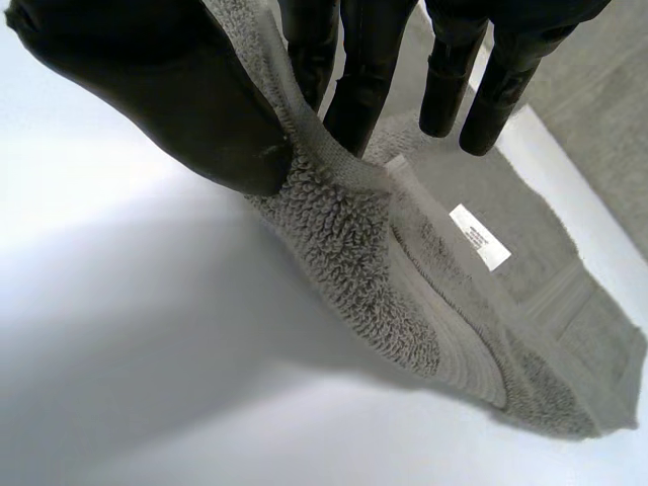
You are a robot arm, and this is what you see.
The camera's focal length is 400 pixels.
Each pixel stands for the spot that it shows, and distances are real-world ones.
Query: Can you estimate how far pixel (635, 193) is from pixel (630, 305)?
Result: 23.2 centimetres
Query: Would pixel (630, 305) be farther from the viewpoint than pixel (642, 139)? Return a boolean.
Result: False
Query: What distance separates pixel (568, 186) from the camera?
Result: 54.1 centimetres
Query: Could you estimate how far pixel (534, 178) is from the camera?
Result: 47.2 centimetres
Query: Report the depth value at pixel (609, 137).
Result: 59.7 centimetres
Query: Estimate the true distance between pixel (534, 178) and pixel (609, 137).
Result: 23.6 centimetres
Query: Is pixel (635, 193) less than 40 centimetres out from the lens? Return a boolean.
Result: False
